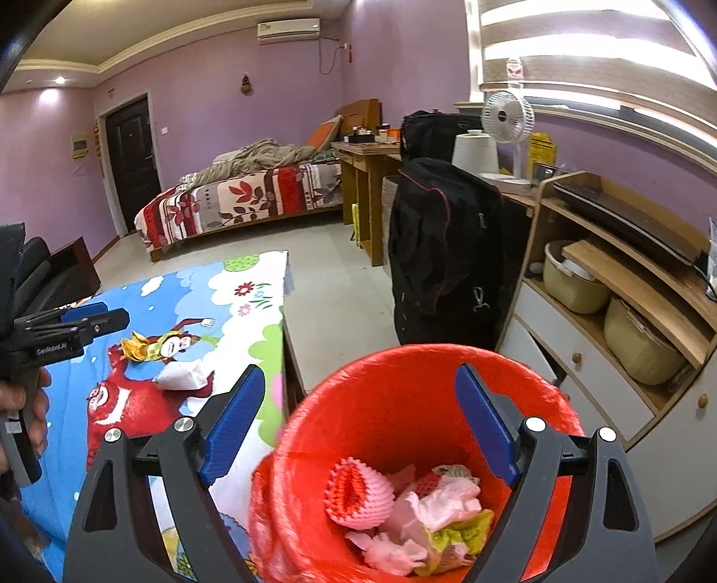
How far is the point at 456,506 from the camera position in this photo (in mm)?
228

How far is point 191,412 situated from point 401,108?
203.9cm

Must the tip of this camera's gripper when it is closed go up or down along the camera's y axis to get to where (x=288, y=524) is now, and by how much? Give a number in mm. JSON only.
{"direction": "down", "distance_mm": 119}

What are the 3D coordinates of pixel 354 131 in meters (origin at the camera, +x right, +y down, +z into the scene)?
(-0.041, -1.063, 1.562)

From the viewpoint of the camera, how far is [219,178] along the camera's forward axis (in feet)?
7.37

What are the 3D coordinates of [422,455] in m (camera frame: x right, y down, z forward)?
(0.080, 0.207, 0.310)

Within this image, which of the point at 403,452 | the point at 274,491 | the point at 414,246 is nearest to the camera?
the point at 274,491

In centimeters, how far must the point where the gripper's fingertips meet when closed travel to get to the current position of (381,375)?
14.5

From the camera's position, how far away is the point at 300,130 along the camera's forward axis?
306.8 centimetres

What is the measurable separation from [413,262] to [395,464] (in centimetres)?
59.7

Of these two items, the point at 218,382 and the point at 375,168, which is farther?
the point at 375,168

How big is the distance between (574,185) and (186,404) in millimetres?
831

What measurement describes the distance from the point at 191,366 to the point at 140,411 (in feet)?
0.35

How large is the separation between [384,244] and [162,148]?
3486 millimetres

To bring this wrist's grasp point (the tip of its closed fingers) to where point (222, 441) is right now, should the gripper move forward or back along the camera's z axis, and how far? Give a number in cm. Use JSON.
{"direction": "back", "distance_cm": 6.1}

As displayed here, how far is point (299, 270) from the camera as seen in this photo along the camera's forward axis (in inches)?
68.60

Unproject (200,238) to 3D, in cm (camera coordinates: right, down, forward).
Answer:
(-159.5, -56.8, 236.5)

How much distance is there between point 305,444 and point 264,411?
68mm

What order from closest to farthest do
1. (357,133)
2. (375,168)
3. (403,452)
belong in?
(403,452)
(375,168)
(357,133)

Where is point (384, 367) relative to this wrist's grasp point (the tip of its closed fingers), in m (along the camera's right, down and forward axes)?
(0.022, 0.034, 0.137)

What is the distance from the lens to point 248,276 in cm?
48.5

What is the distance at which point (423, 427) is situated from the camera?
0.975ft

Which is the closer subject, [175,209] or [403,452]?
[403,452]

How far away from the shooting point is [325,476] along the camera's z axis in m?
0.24

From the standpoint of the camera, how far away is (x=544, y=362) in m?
0.54

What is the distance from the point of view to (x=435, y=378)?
0.898 feet
